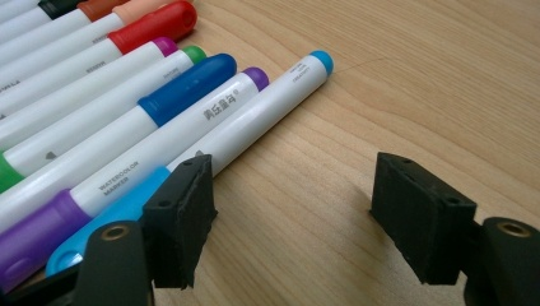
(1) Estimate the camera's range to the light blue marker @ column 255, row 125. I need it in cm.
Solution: Around 11.3 centimetres.
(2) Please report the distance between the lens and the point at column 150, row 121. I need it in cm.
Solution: Around 11.0 centimetres.
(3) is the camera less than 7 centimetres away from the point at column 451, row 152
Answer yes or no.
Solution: no
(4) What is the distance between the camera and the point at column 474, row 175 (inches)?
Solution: That's 4.4 inches.
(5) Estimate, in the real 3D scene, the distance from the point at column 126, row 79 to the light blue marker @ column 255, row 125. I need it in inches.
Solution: About 2.5 inches apart.
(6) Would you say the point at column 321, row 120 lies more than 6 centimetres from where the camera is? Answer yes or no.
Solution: yes
